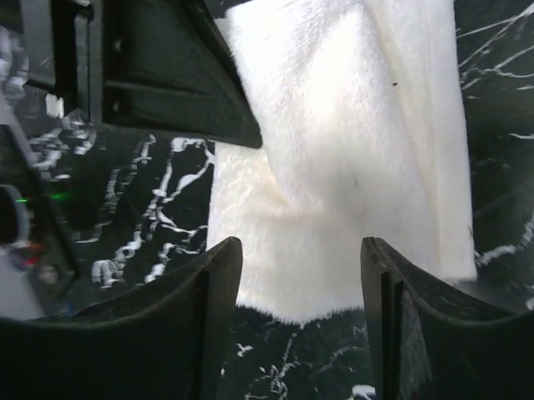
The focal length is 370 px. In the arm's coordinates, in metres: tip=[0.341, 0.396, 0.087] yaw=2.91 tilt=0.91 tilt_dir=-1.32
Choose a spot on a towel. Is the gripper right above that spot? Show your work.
Towel: pixel (356, 173)
Going straight down, the gripper lands at: (351, 226)
Gap right in the picture ~ 0.004 m
Gap up in the picture ~ 0.028 m
Picture right, in the arm's axes = (cos(yaw), sin(yaw)) = (cos(2.91), sin(2.91)) = (-0.973, 0.230)
Picture up, in the arm's axes = (-sin(yaw), cos(yaw)) = (-0.230, -0.973)
Move = gap right * picture right + gap up * picture up = 0.004 * (-0.973, 0.230) + 0.028 * (-0.230, -0.973) = (-0.010, -0.026) m
New position = tip + move = (0.341, 0.396) + (-0.010, -0.026) = (0.331, 0.370) m
Length of the move = sqrt((-0.010)**2 + (-0.026)**2) = 0.028 m
Lined up (within 0.02 m)? 0.028 >= 0.02, so no
